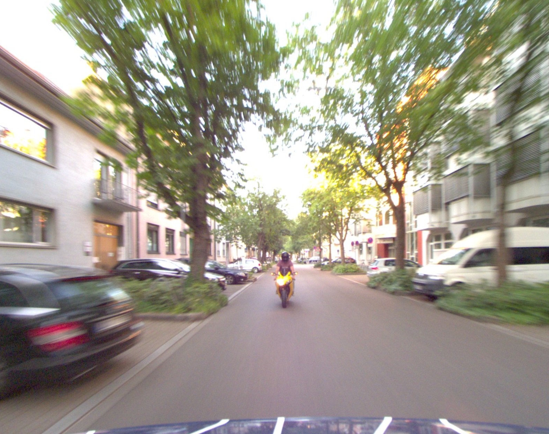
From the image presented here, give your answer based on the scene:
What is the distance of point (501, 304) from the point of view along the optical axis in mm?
6933

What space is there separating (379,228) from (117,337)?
32.0m

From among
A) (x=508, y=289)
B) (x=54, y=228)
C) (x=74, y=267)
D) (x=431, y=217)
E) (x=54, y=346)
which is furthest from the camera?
(x=431, y=217)

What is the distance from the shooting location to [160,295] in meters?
8.26

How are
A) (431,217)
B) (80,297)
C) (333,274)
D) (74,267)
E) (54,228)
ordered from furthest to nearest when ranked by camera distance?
1. (333,274)
2. (431,217)
3. (74,267)
4. (54,228)
5. (80,297)

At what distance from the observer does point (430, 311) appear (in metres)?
9.06

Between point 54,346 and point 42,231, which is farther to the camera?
point 42,231

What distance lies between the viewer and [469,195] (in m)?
17.0

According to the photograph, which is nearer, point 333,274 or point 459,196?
point 459,196

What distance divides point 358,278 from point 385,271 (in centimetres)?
626

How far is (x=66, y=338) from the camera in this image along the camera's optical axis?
3.28 m

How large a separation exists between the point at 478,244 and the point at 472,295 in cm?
283

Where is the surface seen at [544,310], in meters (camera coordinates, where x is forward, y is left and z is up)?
(6.51, -5.85, -2.04)

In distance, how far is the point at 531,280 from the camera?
9.47 meters

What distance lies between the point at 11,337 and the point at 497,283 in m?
9.61

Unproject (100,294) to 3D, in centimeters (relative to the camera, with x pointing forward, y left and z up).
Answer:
(420, 234, -106)

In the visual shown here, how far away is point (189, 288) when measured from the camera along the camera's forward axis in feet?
30.8

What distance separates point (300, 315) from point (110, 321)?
555 cm

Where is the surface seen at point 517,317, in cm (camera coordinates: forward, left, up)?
(670, -542, -224)

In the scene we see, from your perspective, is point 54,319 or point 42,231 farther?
point 42,231

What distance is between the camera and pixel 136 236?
60.9 feet

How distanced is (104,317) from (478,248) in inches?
416

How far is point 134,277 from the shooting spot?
12092 mm
